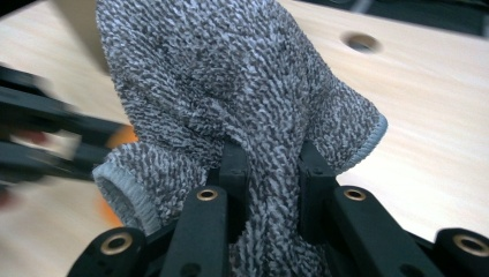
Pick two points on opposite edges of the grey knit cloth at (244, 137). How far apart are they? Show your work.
Actual span ≈ 10.8 cm
Edge pixels: (137, 135), (378, 140)
Span in pixels = √((378 − 137)² + (140 − 135)²) = 241 px
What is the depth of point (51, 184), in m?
0.228
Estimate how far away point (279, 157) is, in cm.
8.2
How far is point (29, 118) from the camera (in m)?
0.145
